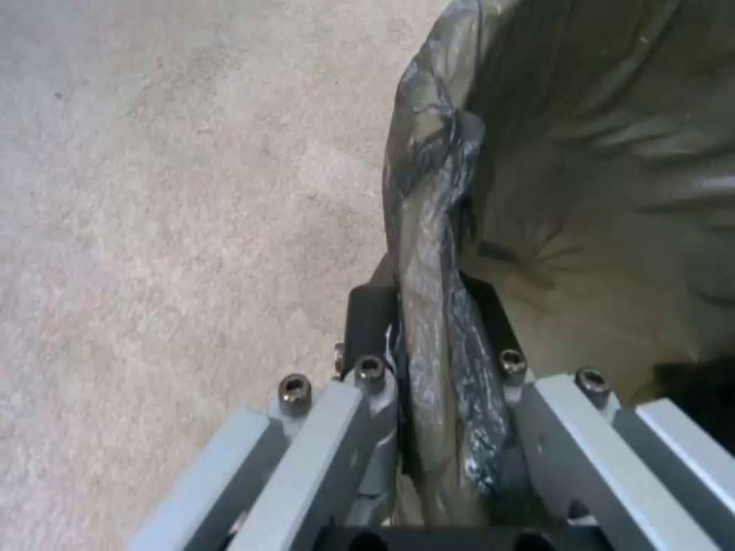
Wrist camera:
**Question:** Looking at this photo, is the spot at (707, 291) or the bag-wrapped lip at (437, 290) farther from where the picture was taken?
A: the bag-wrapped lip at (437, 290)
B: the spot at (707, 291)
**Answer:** B

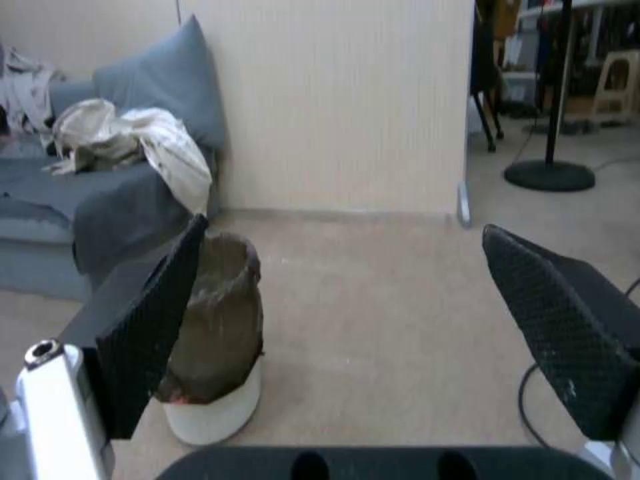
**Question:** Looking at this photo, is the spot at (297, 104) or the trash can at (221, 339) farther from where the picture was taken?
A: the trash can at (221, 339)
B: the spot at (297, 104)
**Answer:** B

